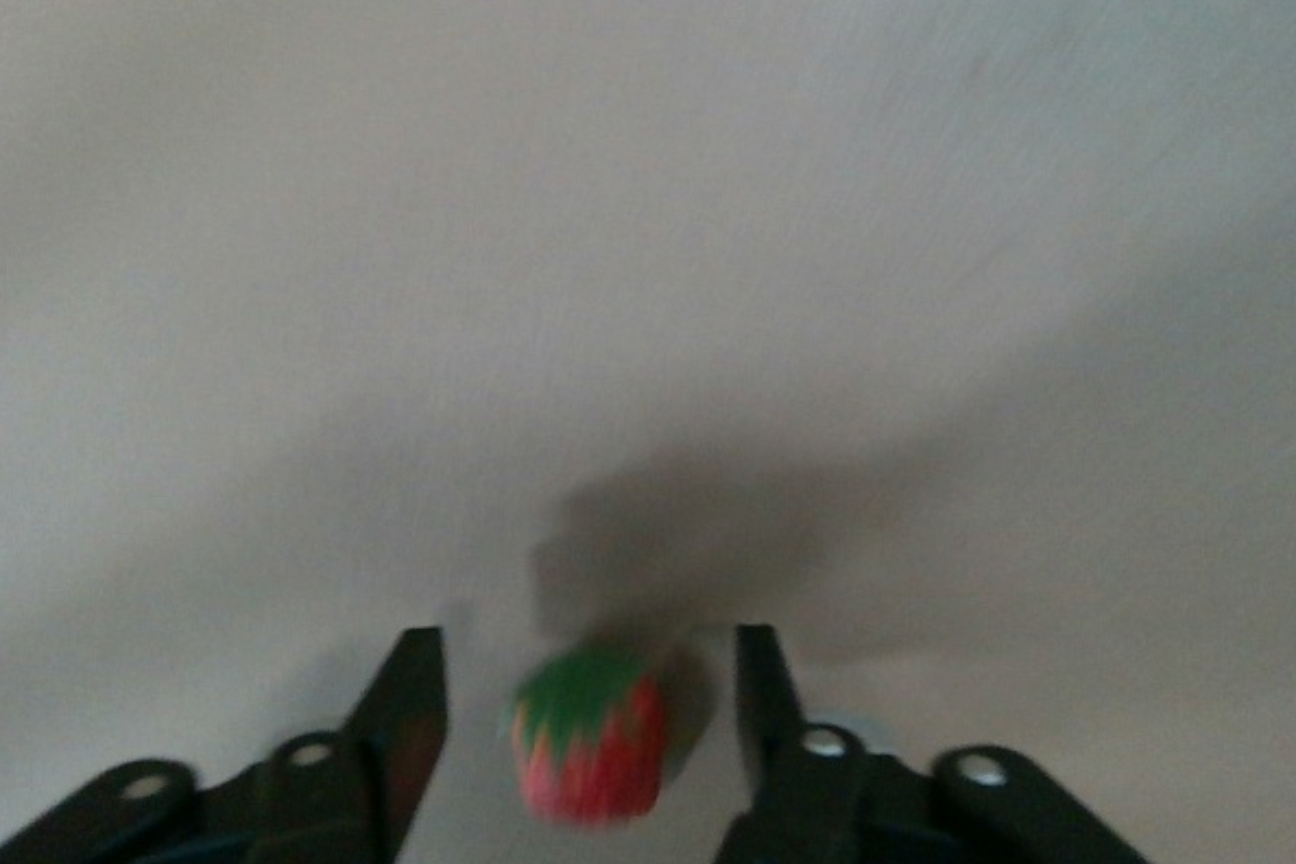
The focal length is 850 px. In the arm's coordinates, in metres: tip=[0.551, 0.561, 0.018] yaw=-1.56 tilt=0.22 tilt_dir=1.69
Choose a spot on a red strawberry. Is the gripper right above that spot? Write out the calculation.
Red strawberry: at (588, 712)
Going straight down, the gripper lands at: (589, 661)
Error right in the image ≈ 0.003 m
Error up in the image ≈ -0.003 m
Image right, in the arm's axes = (cos(yaw), sin(yaw)) = (cos(-1.56), sin(-1.56)) = (0.011, -1.000)
Image up, in the arm's axes = (-sin(yaw), cos(yaw)) = (1.000, 0.011)
Move = error right × image right + error up × image up = 0.003 × (0.011, -1.000) + (-0.003) × (1.000, 0.011) = (-0.003, -0.003) m
New position = tip + move = (0.551, 0.561) + (-0.003, -0.003) = (0.548, 0.558) m
Distance to move = √((-0.003)² + (-0.003)²) = 0.004 m
Lined up (within 0.02 m)? 0.004 < 0.02, so yes
